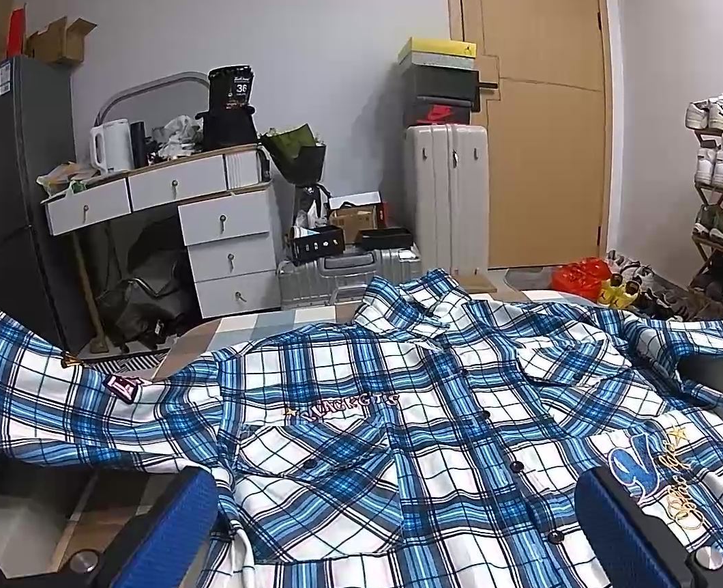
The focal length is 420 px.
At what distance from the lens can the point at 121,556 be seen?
0.215 ft

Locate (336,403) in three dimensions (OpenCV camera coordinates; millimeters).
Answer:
(-23, 96, 364)

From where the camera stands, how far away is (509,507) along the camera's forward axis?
237mm

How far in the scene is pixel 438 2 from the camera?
1534 mm

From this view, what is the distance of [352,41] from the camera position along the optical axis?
5.208 feet

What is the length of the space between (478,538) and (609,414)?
0.173 metres

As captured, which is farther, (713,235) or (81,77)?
(81,77)

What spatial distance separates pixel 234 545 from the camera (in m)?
0.213

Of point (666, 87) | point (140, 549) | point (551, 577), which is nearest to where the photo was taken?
point (140, 549)

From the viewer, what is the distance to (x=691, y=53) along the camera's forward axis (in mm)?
1162

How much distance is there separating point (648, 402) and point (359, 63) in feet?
5.662

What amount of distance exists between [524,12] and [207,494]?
7.057 feet

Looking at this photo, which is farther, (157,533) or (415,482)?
(415,482)

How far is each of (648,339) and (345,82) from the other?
5.374 ft

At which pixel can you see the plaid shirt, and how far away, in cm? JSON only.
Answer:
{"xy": [395, 500], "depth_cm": 25.1}

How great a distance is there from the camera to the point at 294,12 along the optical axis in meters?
1.525

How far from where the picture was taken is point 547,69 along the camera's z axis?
1.642 meters

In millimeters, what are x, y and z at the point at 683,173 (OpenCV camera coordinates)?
(1337, -577, 1371)
